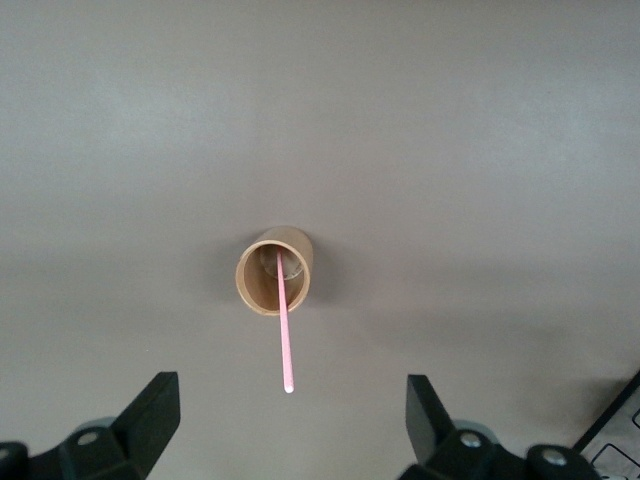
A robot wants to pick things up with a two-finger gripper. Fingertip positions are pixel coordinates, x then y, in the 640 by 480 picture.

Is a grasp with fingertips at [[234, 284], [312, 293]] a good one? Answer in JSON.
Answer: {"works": true}

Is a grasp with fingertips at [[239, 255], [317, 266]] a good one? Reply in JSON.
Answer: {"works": true}

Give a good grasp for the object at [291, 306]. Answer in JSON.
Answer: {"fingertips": [[232, 282], [313, 295]]}

